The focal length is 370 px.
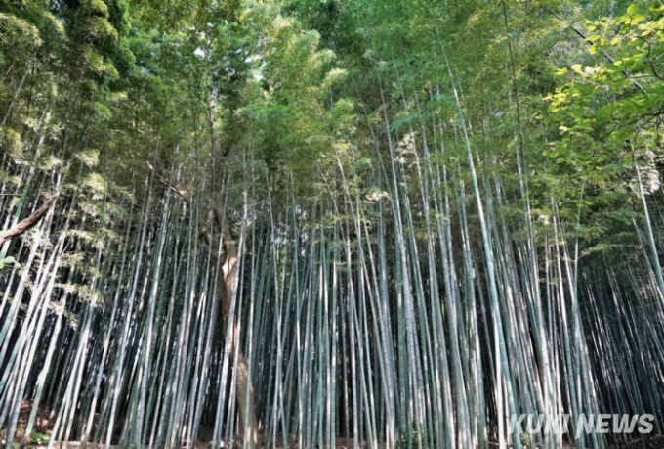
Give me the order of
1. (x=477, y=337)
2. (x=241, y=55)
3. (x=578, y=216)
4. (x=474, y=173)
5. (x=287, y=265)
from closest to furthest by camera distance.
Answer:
1. (x=474, y=173)
2. (x=477, y=337)
3. (x=578, y=216)
4. (x=241, y=55)
5. (x=287, y=265)

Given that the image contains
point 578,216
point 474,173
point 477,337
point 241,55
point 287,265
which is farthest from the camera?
point 287,265

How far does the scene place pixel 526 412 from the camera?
3.50 meters

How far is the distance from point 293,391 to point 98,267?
350cm

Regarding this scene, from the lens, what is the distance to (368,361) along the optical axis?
438 centimetres

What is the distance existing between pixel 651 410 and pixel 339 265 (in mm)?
6490

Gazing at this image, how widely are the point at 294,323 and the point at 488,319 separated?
362 centimetres

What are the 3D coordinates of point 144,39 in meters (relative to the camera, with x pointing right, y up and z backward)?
(-2.42, 2.38, -4.82)

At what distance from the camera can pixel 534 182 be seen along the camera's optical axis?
11.7 feet

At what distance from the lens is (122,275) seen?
18.4 feet

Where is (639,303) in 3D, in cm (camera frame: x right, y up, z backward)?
(531, -137, -647)

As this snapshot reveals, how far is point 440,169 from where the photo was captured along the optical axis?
4680 millimetres

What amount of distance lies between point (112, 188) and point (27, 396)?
4337 millimetres

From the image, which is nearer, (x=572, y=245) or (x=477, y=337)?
(x=477, y=337)

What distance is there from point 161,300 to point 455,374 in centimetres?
422

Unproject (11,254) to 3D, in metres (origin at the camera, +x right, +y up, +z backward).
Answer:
(-4.41, -0.42, -5.14)

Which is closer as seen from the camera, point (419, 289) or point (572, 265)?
point (419, 289)

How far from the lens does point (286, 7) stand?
6164mm

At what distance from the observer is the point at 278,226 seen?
21.0 ft

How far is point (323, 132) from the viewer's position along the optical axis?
4297 millimetres

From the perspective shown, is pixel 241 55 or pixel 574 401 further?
pixel 241 55

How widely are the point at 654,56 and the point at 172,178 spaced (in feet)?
17.0

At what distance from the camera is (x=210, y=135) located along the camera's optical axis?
5203 mm
